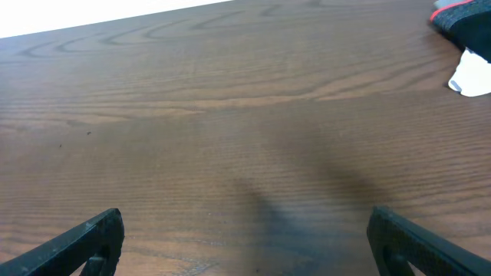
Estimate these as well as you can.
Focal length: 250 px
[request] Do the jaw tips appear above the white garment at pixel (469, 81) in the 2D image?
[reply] no
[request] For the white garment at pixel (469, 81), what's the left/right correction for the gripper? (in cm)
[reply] right by 25.1 cm
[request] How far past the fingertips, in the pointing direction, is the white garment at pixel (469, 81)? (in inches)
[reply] ~8.1 in
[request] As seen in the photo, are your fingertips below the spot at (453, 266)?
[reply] no
